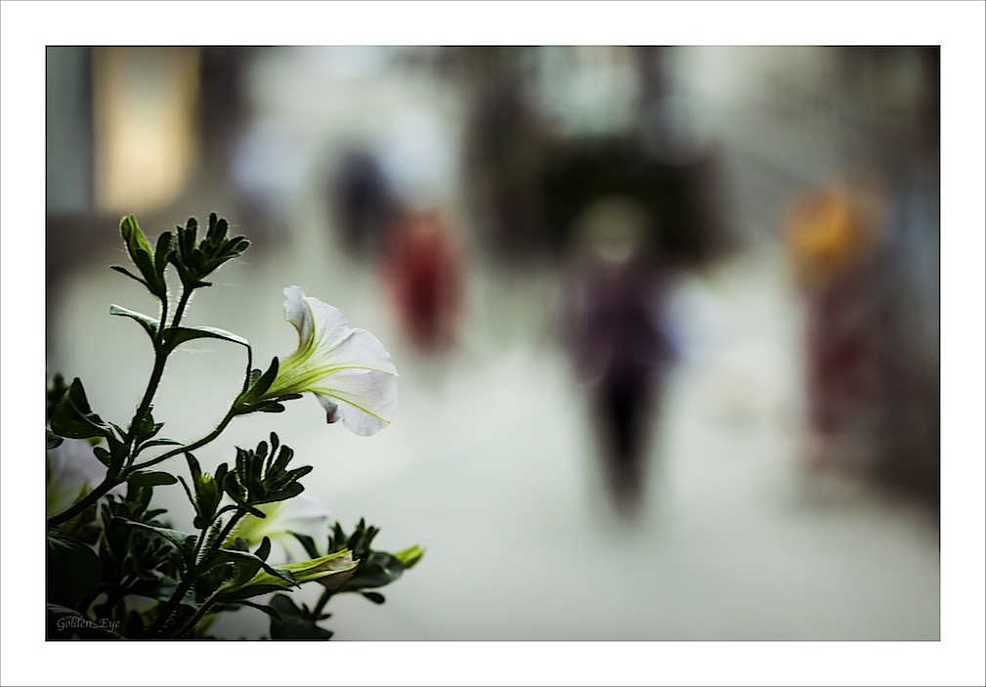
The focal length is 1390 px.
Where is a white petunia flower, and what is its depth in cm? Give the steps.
Location: (337, 366)
Opposite edges: (284, 290), (385, 426)
Apparent size = √((385 − 284)² + (426 − 290)²) = 169 px
Actual size ≈ 6.3 cm
Distance from the camera = focal length × actual size ÷ apparent size = 1390 × 6.3 ÷ 169 = 51.8 cm
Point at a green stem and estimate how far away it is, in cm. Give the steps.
Location: (131, 469)
Opposite edges: (48, 523), (234, 416)
Apparent size = √((234 − 48)² + (523 − 416)²) = 215 px
Actual size ≈ 7.6 cm
Distance from the camera = focal length × actual size ÷ apparent size = 1390 × 7.6 ÷ 215 = 49.1 cm
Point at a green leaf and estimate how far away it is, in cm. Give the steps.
Location: (199, 334)
Opposite edges: (165, 335), (248, 341)
Apparent size = √((248 − 165)² + (341 − 335)²) = 83 px
Actual size ≈ 3.0 cm
Distance from the camera = focal length × actual size ÷ apparent size = 1390 × 3.0 ÷ 83 = 50.2 cm
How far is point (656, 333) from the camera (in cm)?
71.4
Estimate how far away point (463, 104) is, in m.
0.698
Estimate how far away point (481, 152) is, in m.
0.702
